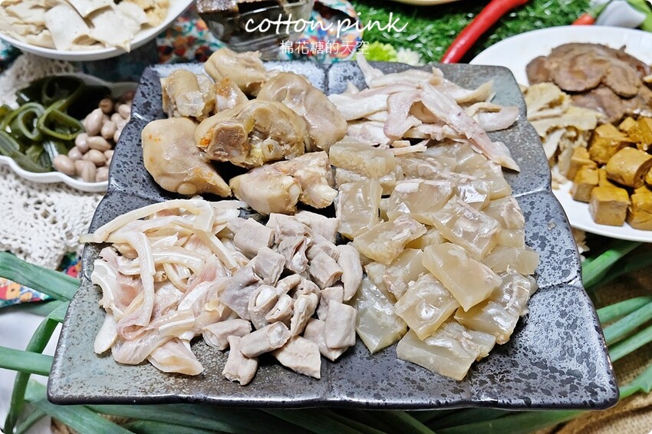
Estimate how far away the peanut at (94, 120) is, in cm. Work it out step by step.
Endpoints: (94, 109), (94, 135)
Real span ≈ 1.8 cm
Span in the image = 135 - 109 = 26 px
Focal length ≈ 580 px
Depth = focal length · real span / span in the image = 580 · 1.8 / 26 = 40.2 cm
